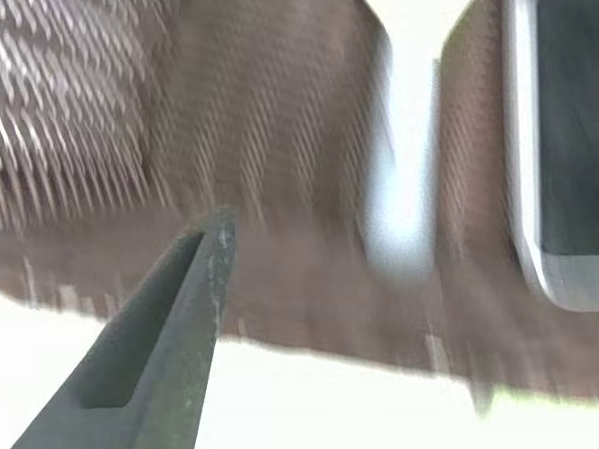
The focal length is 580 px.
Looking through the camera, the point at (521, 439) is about 9 in away.
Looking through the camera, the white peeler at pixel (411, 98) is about 10 in away.
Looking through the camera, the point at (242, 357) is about 10 in away.
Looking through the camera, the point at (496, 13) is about 9 in away.
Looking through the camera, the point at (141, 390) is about 3 in away.
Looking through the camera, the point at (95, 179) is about 9 in away.
